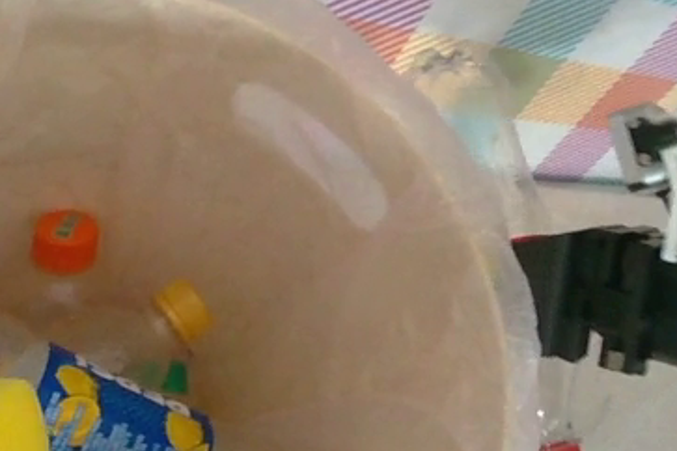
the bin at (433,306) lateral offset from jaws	right: 1.2 cm
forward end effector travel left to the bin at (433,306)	16.4 cm
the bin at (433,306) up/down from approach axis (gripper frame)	down: 11.4 cm
